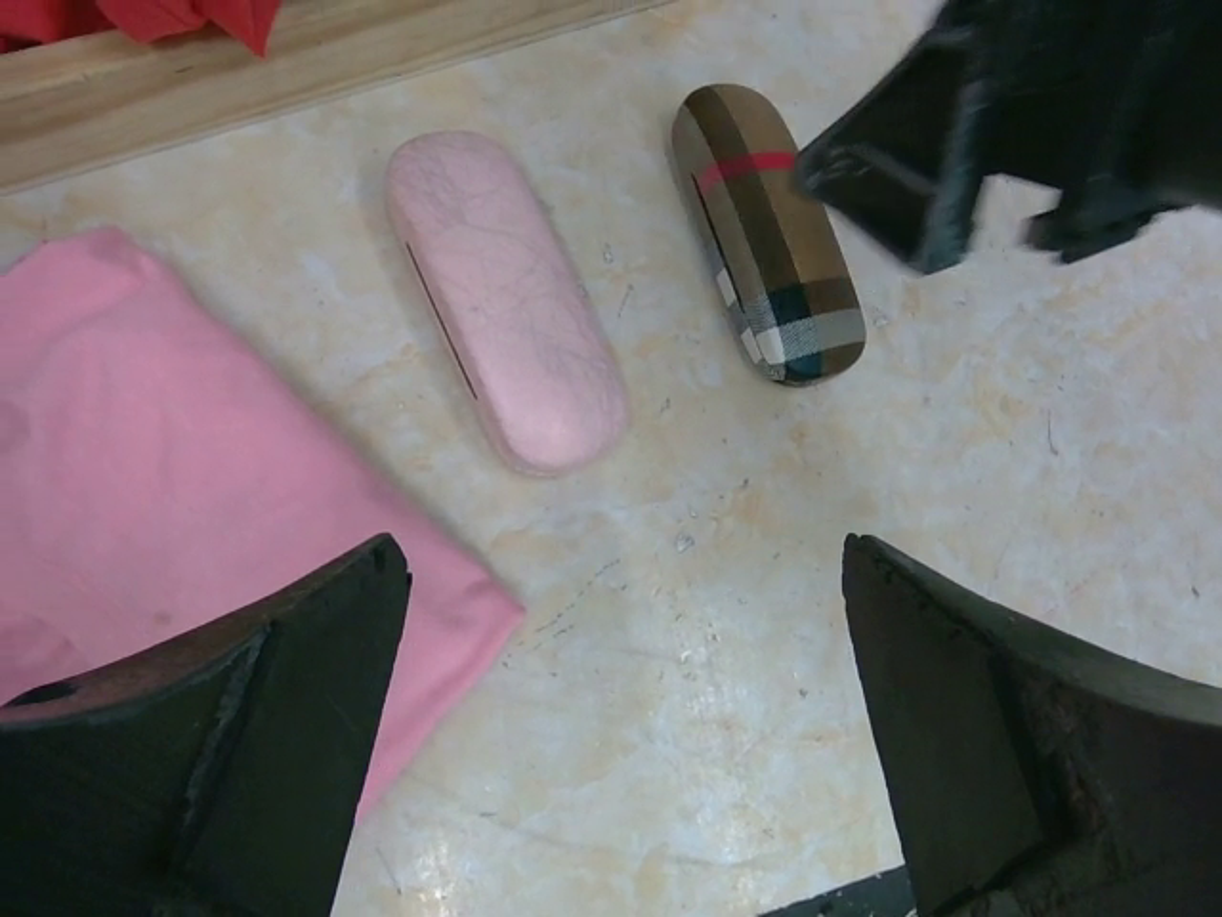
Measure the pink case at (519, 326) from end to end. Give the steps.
True span: about 15.6 cm
Opposite edges: (433, 135), (581, 464)
Span in pixels = sqrt((581 - 433)^2 + (464 - 135)^2) = 361 px
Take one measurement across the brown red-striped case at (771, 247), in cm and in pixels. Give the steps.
True span: about 15.5 cm
Opposite edges: (711, 86), (820, 378)
Span in pixels = sqrt((820 - 711)^2 + (378 - 86)^2) = 312 px
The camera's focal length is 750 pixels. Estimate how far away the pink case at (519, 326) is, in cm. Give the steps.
Distance = focal length * true span / span in pixels = 750 * 15.6 / 361 = 32.4 cm
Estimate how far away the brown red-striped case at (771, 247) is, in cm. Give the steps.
Distance = focal length * true span / span in pixels = 750 * 15.5 / 312 = 37.3 cm
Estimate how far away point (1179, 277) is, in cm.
48.1
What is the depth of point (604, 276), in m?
0.365
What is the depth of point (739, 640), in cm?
34.4
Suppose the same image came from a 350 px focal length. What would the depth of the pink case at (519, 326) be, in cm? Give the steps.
Distance = focal length * true span / span in pixels = 350 * 15.6 / 361 = 15.1 cm
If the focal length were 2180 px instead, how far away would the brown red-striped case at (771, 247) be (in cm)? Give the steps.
Distance = focal length * true span / span in pixels = 2180 * 15.5 / 312 = 108.3 cm
